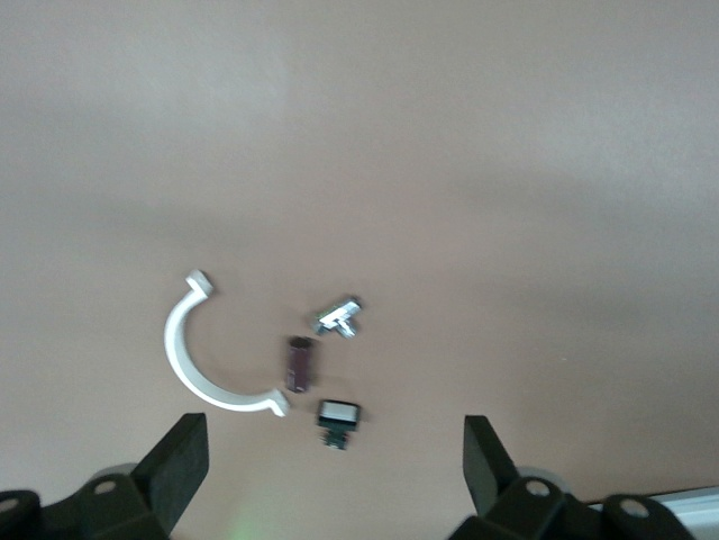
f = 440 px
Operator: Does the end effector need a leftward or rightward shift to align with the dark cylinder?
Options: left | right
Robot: left
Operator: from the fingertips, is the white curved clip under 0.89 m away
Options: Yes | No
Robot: Yes
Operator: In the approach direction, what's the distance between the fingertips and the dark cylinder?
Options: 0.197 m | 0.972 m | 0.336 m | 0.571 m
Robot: 0.336 m
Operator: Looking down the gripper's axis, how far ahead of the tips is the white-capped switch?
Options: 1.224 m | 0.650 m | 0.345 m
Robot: 0.345 m
